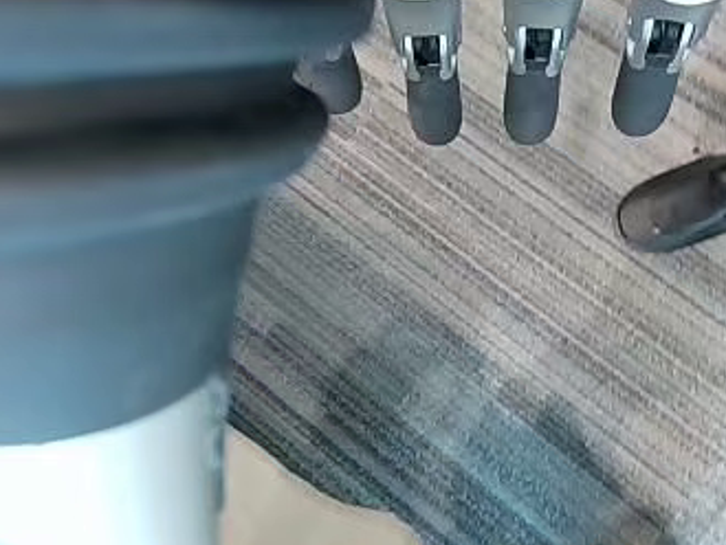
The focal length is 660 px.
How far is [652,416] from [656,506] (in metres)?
0.081

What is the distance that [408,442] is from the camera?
62.5 centimetres

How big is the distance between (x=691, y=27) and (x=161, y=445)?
5.43 inches

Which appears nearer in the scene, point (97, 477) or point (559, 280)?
point (97, 477)

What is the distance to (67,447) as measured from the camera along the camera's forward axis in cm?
6.7

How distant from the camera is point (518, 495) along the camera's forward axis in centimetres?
60.2

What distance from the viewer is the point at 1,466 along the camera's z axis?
6.7cm

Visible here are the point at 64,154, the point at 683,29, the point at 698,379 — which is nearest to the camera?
the point at 64,154

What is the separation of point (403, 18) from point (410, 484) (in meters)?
0.541

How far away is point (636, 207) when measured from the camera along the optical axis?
1.769 ft

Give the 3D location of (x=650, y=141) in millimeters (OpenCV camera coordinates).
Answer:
(249, -114, 544)

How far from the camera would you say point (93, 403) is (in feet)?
0.216

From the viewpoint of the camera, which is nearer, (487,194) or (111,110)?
(111,110)

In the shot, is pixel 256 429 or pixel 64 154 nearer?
pixel 64 154

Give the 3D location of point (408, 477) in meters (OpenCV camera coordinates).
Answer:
(0.044, 0.191, 0.627)

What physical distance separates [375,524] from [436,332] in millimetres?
257

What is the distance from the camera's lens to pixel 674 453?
0.565 m

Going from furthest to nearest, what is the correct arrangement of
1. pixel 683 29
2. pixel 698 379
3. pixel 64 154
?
pixel 698 379
pixel 683 29
pixel 64 154

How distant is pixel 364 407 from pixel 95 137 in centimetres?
59.7

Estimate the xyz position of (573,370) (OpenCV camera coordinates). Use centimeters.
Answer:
(19.0, 8.9, 58.3)

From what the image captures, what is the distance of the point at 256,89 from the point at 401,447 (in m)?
0.596

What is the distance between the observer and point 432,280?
0.610 meters

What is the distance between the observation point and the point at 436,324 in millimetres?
612
